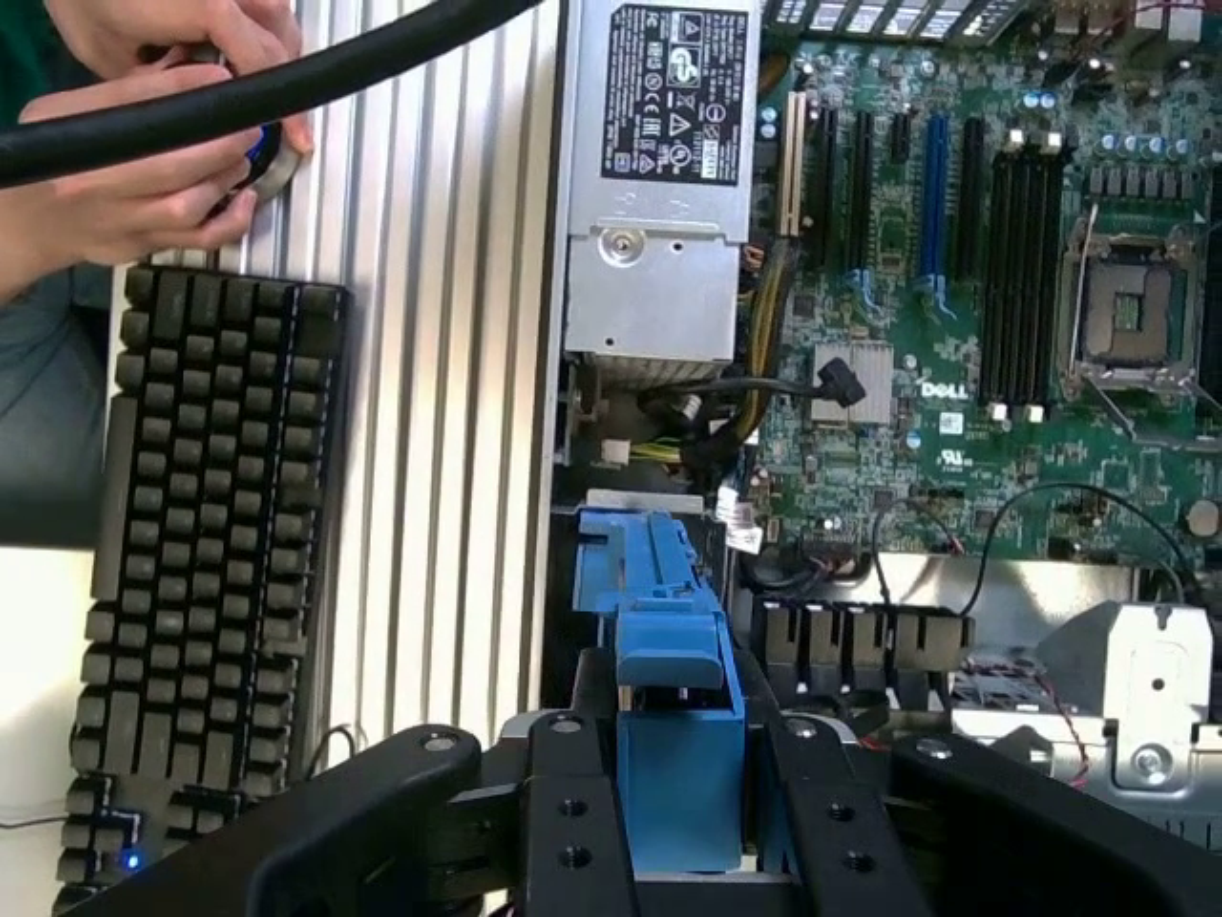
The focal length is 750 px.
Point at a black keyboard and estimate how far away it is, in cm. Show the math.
Pixel: (205, 564)
Edge pixels: (93, 586), (307, 611)
Apparent size = √((307 − 93)² + (611 − 586)²) = 215 px
Actual size ≈ 12.1 cm
Depth = focal length × actual size / apparent size = 750 × 12.1 / 215 = 42.2 cm
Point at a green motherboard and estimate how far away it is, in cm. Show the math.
Pixel: (930, 440)
Edge pixels: (985, 533), (995, 48)
Apparent size = √((995 − 985)² + (533 − 48)²) = 485 px
Actual size ≈ 27.7 cm
Depth = focal length × actual size / apparent size = 750 × 27.7 / 485 = 42.8 cm
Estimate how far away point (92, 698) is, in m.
0.421
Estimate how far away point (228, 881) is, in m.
0.075
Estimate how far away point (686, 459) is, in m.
0.361
